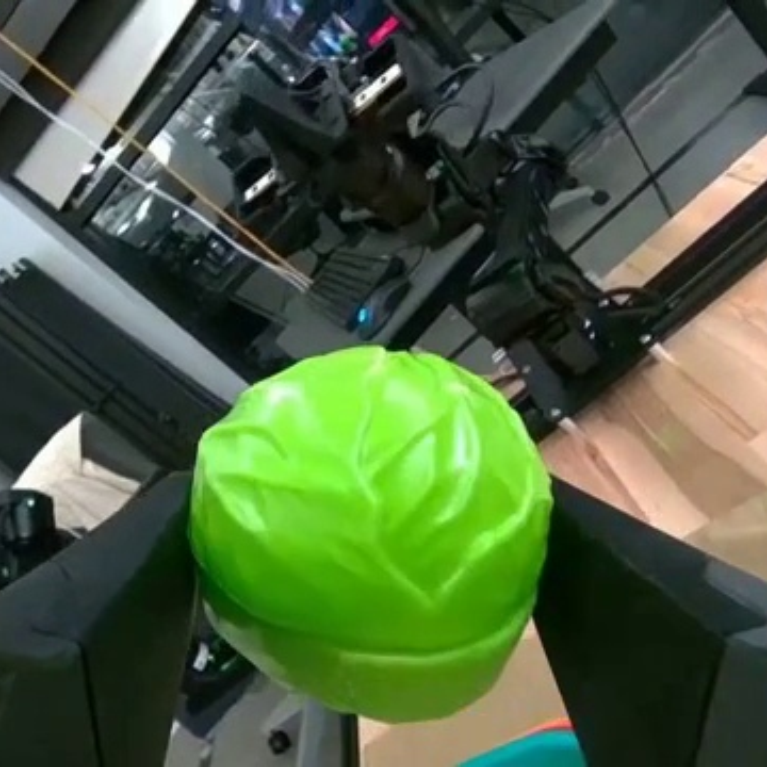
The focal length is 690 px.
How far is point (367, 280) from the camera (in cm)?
128.2
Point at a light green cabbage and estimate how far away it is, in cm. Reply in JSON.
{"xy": [367, 531], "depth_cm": 7.9}
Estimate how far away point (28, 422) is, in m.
3.08
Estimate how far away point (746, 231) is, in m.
0.65
